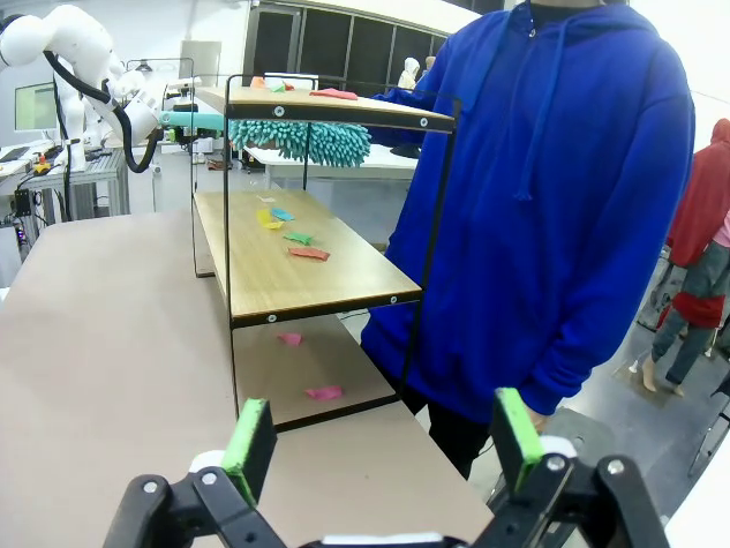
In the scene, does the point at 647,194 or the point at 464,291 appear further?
the point at 464,291

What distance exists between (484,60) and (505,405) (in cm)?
49.8

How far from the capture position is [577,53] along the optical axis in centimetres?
38.7

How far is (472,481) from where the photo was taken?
1326 mm

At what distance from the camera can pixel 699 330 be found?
164.3 cm

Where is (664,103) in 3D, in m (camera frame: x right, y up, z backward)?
(0.317, 0.184, -0.331)

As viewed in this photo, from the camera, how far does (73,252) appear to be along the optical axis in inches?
29.79

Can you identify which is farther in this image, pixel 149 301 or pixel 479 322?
pixel 149 301

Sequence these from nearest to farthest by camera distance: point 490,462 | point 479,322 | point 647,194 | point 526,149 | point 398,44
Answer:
point 647,194 → point 526,149 → point 479,322 → point 490,462 → point 398,44

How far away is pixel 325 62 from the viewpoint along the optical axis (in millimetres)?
5964

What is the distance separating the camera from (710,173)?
4.758ft

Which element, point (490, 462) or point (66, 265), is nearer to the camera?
point (66, 265)

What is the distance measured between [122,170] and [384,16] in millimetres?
5132

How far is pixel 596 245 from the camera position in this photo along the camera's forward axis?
1.392 ft

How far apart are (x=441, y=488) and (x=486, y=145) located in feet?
1.34

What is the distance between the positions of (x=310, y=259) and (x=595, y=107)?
0.37 meters

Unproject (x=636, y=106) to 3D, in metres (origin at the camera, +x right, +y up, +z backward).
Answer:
(0.292, 0.183, -0.355)

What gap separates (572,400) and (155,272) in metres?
1.84

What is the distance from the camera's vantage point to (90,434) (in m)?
0.38

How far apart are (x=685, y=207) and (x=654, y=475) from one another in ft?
4.12

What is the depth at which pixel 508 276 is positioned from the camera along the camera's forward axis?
0.50 metres

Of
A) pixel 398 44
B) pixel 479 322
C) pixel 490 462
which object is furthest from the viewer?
pixel 398 44

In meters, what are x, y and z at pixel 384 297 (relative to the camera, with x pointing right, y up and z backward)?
(0.020, -0.023, -0.422)
